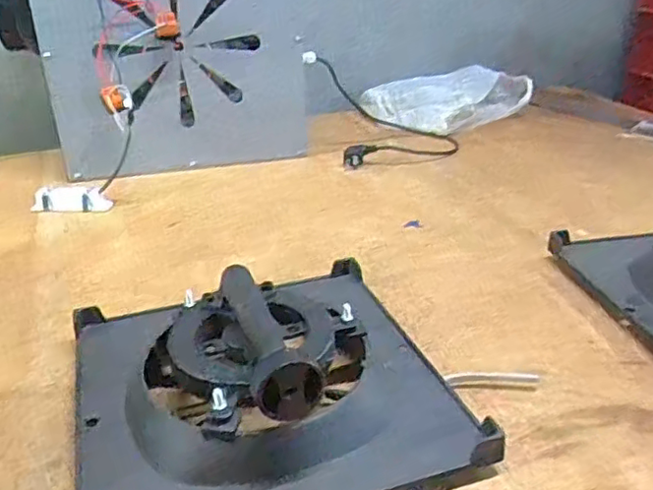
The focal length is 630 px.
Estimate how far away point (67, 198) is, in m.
0.910
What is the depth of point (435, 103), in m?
1.306
